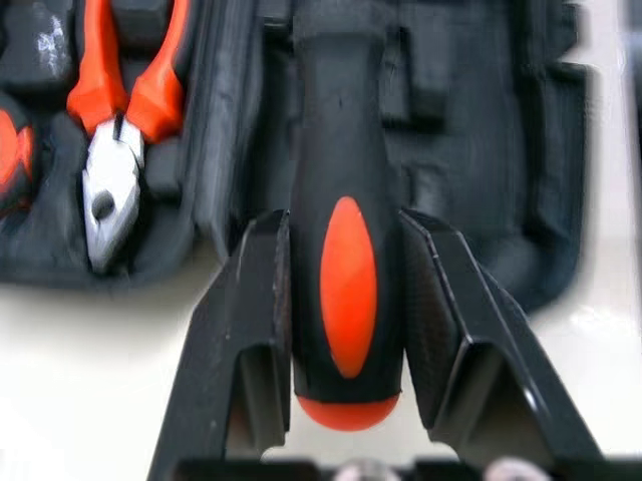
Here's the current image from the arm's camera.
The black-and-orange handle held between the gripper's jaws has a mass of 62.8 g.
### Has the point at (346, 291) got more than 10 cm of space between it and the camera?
Nope.

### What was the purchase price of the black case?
The purchase price of the case cannot be determined from the photo.

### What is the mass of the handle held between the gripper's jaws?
The mass of the handle is stated to be 62.8 g.

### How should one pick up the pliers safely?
By the handles, with the jaws closed

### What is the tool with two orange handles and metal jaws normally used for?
It is normally used for gripping, bending or cutting items such as wire.

